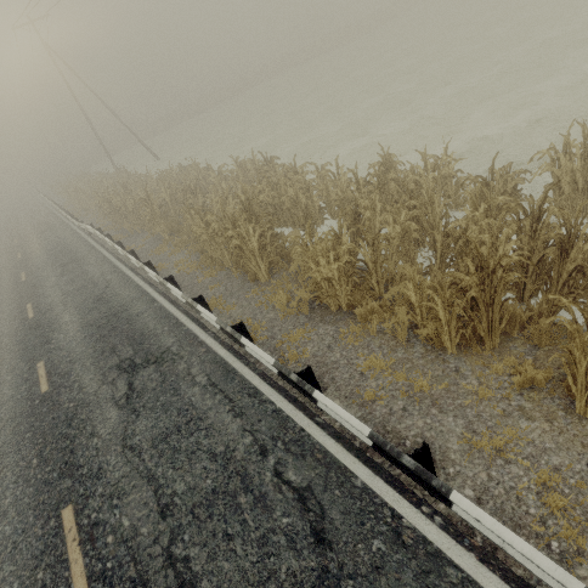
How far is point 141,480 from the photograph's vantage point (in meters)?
5.70

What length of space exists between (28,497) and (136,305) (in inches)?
234

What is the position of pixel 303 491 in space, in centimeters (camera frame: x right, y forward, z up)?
(11, 481, -254)

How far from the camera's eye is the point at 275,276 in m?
10.1

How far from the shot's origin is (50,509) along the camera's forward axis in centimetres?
579

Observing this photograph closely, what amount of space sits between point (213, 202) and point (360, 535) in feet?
38.8

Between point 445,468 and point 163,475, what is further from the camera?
point 163,475

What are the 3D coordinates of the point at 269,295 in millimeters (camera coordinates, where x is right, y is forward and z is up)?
(-638, 9433, -76)

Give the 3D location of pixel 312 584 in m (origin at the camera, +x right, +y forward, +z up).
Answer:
(0.19, 3.89, -3.08)

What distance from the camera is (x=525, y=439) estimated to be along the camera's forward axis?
15.5ft

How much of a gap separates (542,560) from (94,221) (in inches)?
1040

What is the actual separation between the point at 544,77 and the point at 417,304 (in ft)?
52.2

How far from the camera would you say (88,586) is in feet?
14.9

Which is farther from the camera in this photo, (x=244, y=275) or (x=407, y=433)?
(x=244, y=275)

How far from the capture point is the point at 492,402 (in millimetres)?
5253

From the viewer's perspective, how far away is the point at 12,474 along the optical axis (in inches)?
268

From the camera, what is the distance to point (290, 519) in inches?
179

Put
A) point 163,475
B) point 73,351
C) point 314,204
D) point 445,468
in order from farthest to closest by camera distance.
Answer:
point 314,204 > point 73,351 > point 163,475 > point 445,468

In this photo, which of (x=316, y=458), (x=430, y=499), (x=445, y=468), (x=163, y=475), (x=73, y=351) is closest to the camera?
(x=430, y=499)

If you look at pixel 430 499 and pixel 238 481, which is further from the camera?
pixel 238 481

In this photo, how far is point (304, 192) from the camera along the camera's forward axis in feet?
40.6

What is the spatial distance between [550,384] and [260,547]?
13.8ft
